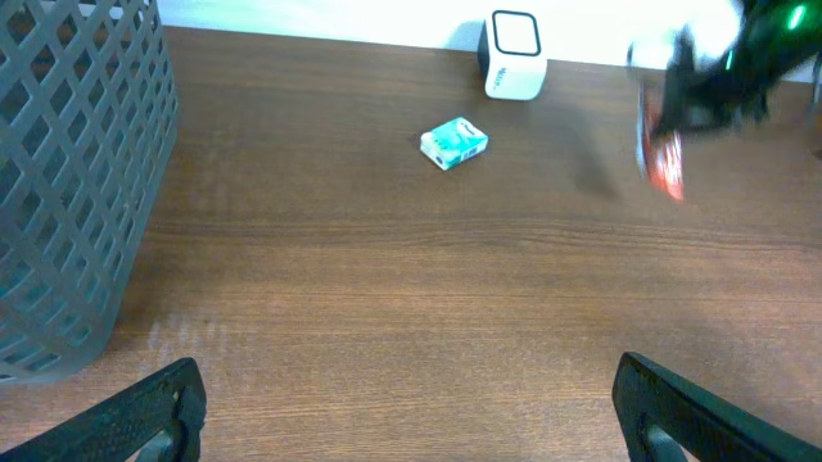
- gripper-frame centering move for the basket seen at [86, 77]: left 21.9cm and up 4.3cm
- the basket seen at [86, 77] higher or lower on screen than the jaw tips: higher
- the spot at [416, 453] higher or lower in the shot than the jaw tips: lower
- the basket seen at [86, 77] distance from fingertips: 31.6cm
